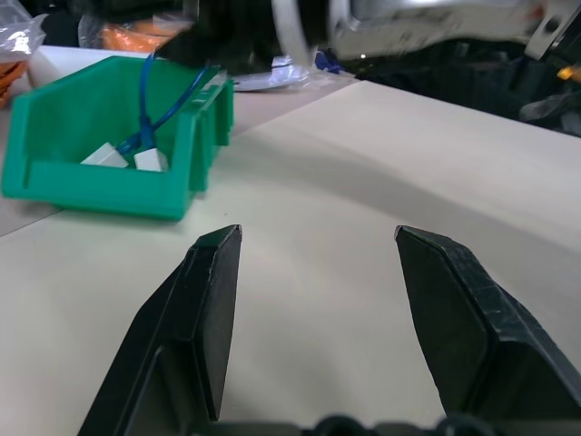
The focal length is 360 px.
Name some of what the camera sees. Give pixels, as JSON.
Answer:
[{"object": "blue cable", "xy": [146, 134]}]

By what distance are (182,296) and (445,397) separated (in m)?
0.06

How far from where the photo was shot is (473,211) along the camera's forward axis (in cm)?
31.4

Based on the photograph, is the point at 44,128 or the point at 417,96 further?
the point at 417,96

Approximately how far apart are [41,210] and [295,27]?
0.21 m

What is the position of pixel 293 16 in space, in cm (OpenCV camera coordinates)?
(0.1, -10.9, 19.3)

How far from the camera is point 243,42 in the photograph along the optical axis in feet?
0.70

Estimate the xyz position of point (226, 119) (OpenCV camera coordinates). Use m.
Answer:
(-0.060, -0.091, 0.332)

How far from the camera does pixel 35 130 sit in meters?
0.23

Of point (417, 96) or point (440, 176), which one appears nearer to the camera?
point (440, 176)

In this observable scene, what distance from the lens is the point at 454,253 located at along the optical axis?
77 millimetres

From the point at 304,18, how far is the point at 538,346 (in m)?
0.19

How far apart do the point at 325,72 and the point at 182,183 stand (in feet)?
1.68

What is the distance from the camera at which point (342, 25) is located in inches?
7.82

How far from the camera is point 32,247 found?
8.87 inches

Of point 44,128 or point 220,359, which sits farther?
point 44,128

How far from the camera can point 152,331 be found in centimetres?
6.2

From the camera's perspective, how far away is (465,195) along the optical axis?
334mm
